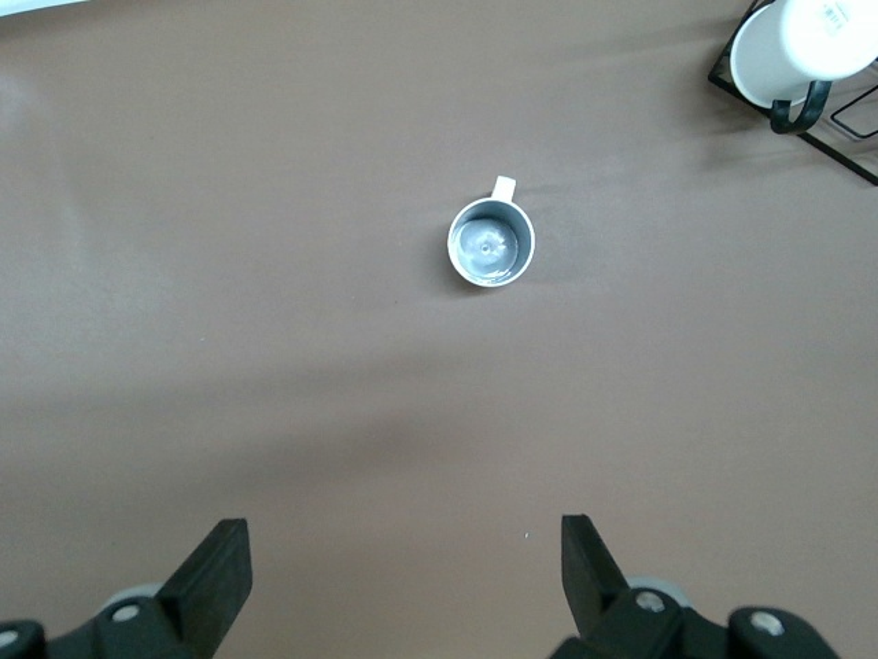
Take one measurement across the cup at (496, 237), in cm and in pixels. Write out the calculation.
Real span ≈ 9.6 cm
Opposite edges: (458, 272), (524, 212)
Apparent span = sqrt((524 - 458)^2 + (272 - 212)^2) = 89 px
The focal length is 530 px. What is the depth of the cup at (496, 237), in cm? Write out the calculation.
Depth = focal length * real span / apparent span = 530 * 9.6 / 89 = 57.2 cm
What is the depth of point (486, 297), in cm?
60.2
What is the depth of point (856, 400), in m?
0.597
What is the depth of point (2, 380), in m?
0.627
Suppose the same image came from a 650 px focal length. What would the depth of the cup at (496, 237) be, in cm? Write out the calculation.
Depth = focal length * real span / apparent span = 650 * 9.6 / 89 = 70.1 cm
